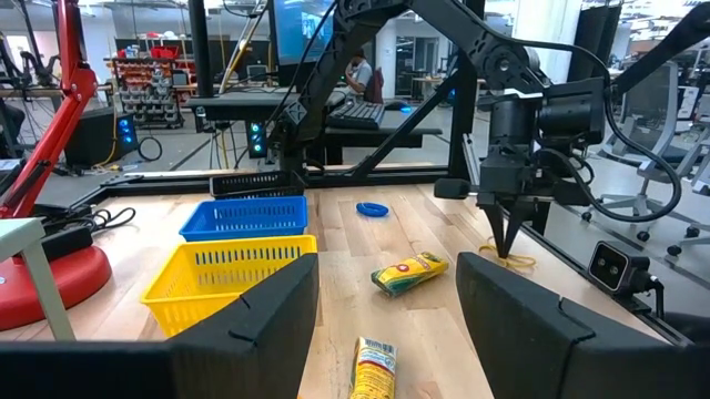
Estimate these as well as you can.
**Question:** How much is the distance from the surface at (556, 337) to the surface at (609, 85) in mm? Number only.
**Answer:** 452

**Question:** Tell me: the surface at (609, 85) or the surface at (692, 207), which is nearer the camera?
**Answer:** surface at (609, 85)

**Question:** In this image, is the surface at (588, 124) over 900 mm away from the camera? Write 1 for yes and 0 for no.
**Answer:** 0

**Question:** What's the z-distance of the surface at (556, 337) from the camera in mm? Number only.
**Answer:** 63

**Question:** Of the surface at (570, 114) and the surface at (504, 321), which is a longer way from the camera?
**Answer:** surface at (570, 114)

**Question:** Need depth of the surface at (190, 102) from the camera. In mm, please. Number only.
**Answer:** 1144

